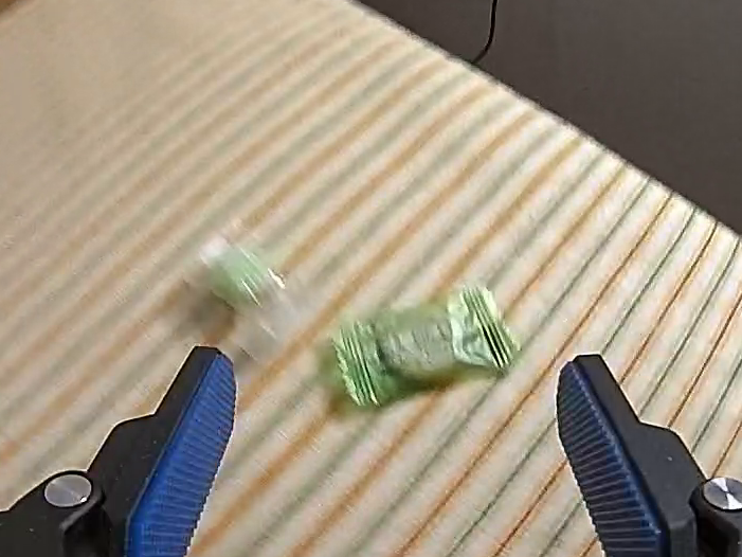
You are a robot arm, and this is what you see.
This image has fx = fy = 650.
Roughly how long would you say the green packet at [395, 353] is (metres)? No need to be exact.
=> approximately 0.05 m
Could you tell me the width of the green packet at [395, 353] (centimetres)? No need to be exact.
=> approximately 2 cm
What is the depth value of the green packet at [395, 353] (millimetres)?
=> approximately 170 mm
